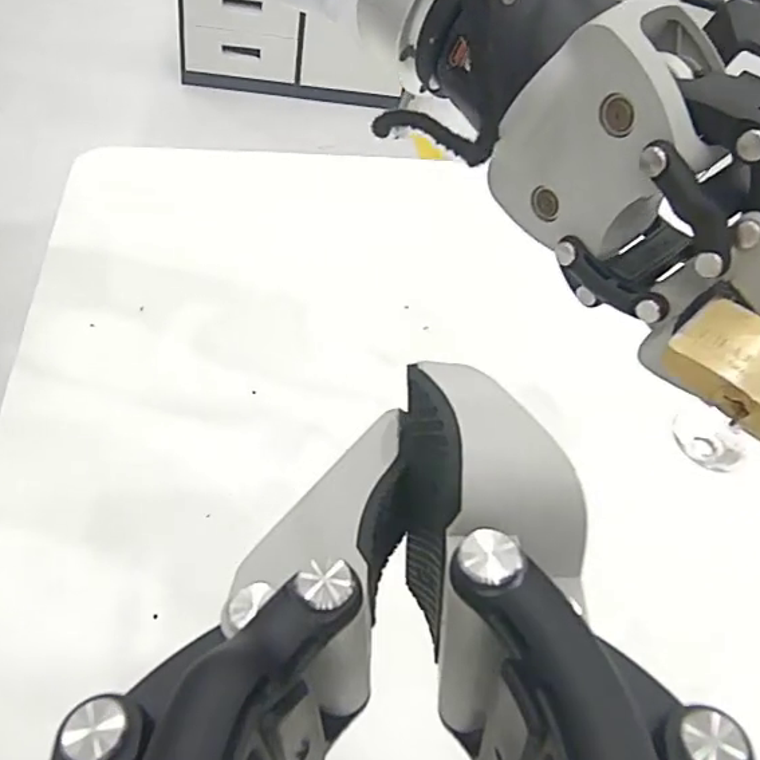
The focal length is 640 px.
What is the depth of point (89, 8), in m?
2.368
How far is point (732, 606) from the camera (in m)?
0.330
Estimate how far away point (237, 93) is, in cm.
205.7
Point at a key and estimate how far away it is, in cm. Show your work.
Location: (712, 444)
Edges: (672, 418), (739, 460)
Span in pixels = √((739 − 672)² + (460 − 418)²) = 79 px
Real span ≈ 4.8 cm
Depth = focal length × real span ÷ span in pixels = 640 × 4.8 ÷ 79 = 38.9 cm
